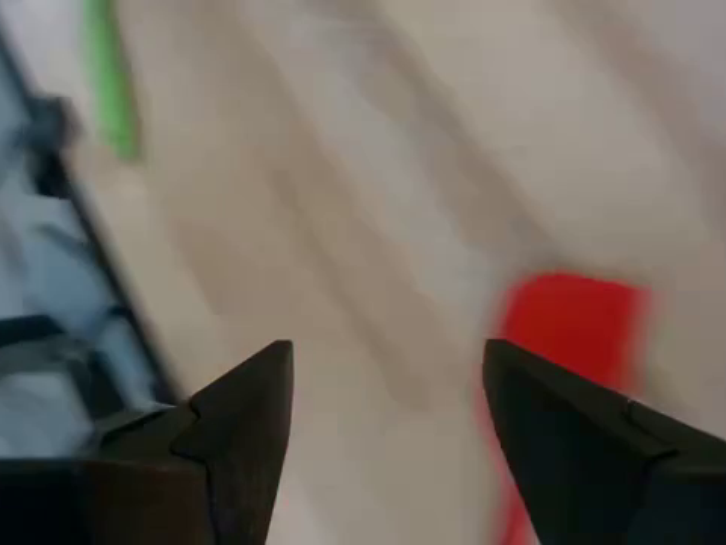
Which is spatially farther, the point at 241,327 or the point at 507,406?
the point at 241,327

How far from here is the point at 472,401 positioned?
0.164 metres

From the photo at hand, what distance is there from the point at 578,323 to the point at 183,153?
0.172 m

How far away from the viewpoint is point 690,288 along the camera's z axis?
0.132m

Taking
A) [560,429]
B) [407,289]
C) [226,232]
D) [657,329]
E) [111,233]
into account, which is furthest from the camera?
[111,233]

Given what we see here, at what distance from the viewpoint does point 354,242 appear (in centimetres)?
17.9

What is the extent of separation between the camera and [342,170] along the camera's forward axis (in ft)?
0.581

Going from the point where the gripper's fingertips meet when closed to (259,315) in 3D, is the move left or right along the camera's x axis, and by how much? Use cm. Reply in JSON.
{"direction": "left", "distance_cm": 4.9}

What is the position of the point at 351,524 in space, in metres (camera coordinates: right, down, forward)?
(-0.005, 0.101, 0.194)

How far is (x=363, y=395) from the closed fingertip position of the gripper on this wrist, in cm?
8.0

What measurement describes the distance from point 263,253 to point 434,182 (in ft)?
0.252

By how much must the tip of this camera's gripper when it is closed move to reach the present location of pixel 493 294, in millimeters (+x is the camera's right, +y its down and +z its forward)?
(36, -12, 48)

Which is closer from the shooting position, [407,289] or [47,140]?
[407,289]

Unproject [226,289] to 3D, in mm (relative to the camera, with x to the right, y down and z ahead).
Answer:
(-60, 8, 211)

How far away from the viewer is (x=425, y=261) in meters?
0.167

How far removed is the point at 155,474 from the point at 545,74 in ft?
0.473

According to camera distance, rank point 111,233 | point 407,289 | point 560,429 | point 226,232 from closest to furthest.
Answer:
point 560,429 < point 407,289 < point 226,232 < point 111,233

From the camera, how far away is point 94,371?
26.0cm

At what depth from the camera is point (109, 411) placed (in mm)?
258

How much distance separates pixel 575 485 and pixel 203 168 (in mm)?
186

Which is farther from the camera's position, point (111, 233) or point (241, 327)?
point (111, 233)

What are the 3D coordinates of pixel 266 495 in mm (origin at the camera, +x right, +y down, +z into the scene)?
(-16, 38, 82)

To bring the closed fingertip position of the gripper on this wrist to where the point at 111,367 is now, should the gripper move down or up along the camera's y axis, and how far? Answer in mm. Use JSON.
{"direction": "down", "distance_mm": 32}

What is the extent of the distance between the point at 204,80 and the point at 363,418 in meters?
0.153

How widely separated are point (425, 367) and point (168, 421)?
11.7 centimetres

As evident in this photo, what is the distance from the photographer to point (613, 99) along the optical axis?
0.136m

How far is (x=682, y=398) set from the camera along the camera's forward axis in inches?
5.35
